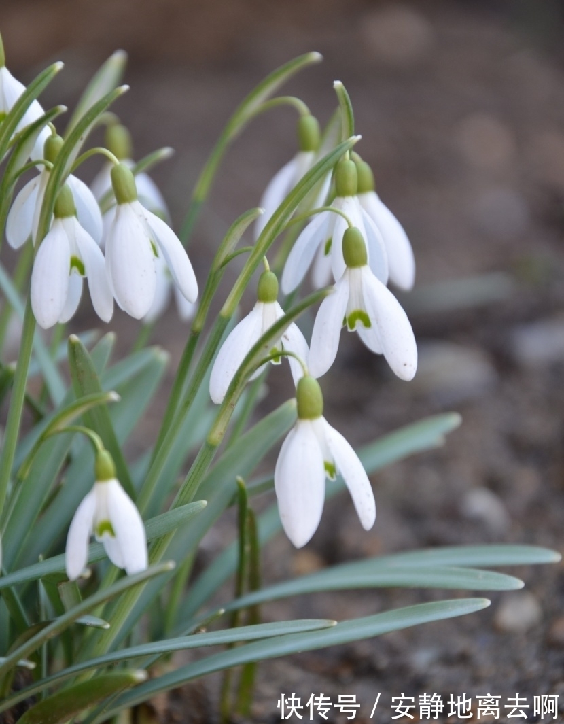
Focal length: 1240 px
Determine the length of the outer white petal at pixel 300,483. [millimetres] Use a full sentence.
Tip to tip, the outer white petal at pixel 300,483 measures about 23 millimetres.
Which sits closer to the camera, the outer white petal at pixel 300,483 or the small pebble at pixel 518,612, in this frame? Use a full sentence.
Of the outer white petal at pixel 300,483 and the small pebble at pixel 518,612, the lower depth value goes to the outer white petal.
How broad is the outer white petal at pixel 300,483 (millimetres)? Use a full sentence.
Side to side, the width of the outer white petal at pixel 300,483 is about 9 millimetres.
